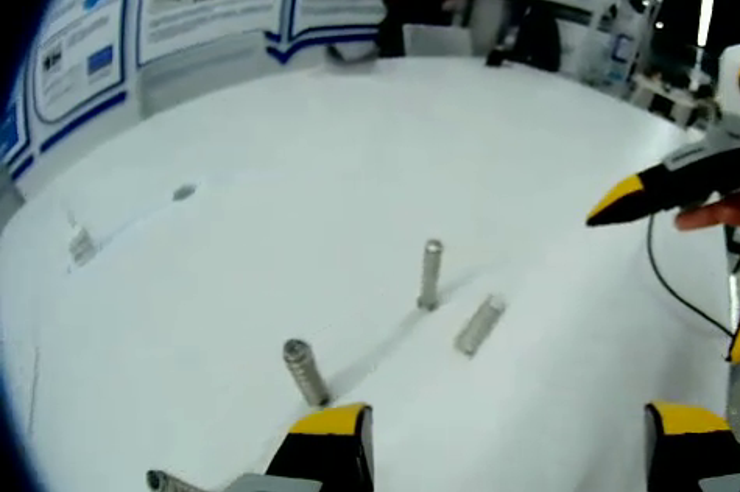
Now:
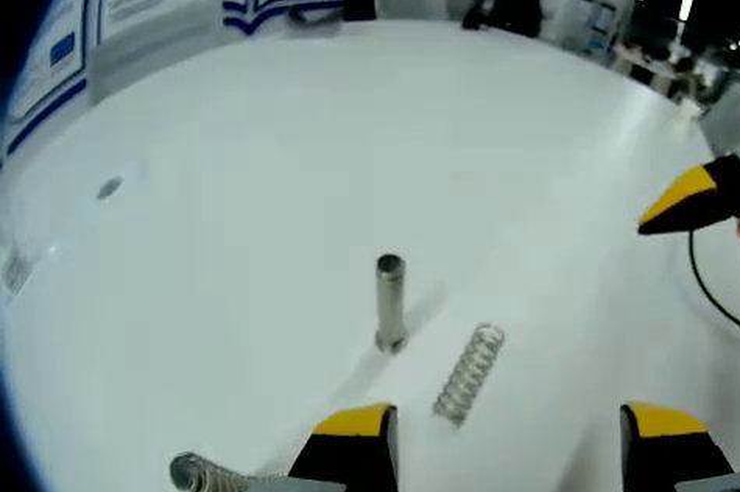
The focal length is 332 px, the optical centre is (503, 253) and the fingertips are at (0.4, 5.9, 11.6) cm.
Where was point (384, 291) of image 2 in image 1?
[428, 265]
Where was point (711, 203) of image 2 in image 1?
[643, 202]
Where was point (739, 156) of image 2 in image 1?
[665, 164]
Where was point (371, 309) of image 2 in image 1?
[414, 285]
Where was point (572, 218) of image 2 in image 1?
[569, 229]
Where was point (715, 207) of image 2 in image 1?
[648, 206]
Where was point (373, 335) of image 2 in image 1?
[414, 301]
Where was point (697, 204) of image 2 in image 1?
[629, 203]
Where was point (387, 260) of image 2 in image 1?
[433, 243]
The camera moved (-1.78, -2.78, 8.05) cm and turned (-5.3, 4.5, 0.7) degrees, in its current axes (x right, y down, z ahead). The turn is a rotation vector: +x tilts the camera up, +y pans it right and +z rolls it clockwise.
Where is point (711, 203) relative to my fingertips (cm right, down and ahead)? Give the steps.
In image 1: (643, 202)
Lens distortion: too large to triangulate
Depth by eye ≈ 13.9 cm
Right of the camera ≈ 10.2 cm
Down from the camera ≈ -2.5 cm
Offset = (right, down, depth) − fingertips = (10.2, -2.5, 13.9) − (0.4, 5.9, 11.6) = (9.8, -8.4, 2.3) cm
Between the fingers? no
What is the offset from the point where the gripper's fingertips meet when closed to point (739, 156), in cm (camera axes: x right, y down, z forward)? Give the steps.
In image 1: (665, 164)
Lens distortion: too large to triangulate
Depth by eye ≈ 13.8 cm
Right of the camera ≈ 12.5 cm
Down from the camera ≈ -5.2 cm
Offset = (right, down, depth) − fingertips = (12.5, -5.2, 13.8) − (0.4, 5.9, 11.6) = (12.1, -11.1, 2.2) cm
Between the fingers? no
